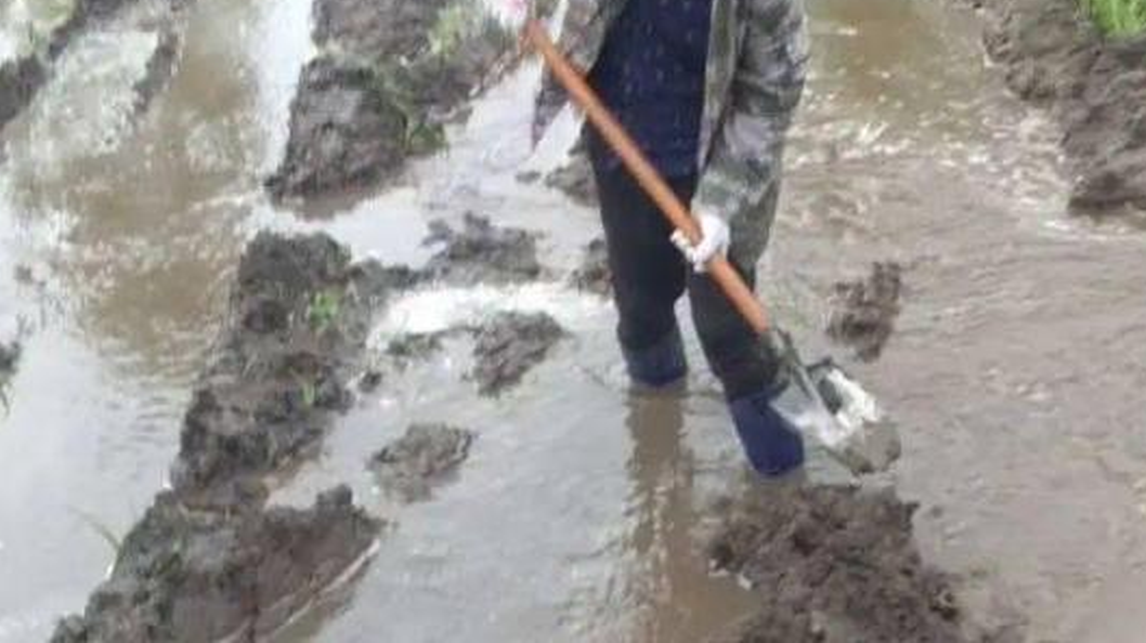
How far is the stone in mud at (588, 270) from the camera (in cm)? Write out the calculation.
Endpoints: (596, 237), (596, 294)
True size: about 16.5 cm
Size in pixels = 294 - 237 = 57 px
Focal length: about 1850 px
Depth = focal length * true size / size in pixels = 1850 * 16.5 / 57 = 535.5 cm
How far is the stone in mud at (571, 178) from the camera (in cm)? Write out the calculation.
Endpoints: (582, 142), (582, 205)
True size: about 20.4 cm
Size in pixels = 205 - 142 = 63 px
Depth = focal length * true size / size in pixels = 1850 * 20.4 / 63 = 599.0 cm
